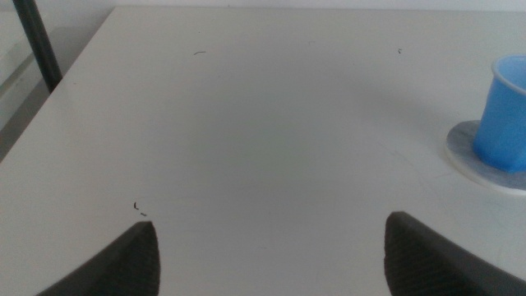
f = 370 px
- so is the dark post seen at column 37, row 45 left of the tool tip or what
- yes
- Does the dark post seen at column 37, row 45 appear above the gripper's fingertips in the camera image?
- yes
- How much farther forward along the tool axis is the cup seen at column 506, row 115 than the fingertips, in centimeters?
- 16.9 centimeters
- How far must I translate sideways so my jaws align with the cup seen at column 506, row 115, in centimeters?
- 17.8 centimeters right
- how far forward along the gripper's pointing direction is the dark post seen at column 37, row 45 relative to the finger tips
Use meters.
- 0.291 meters
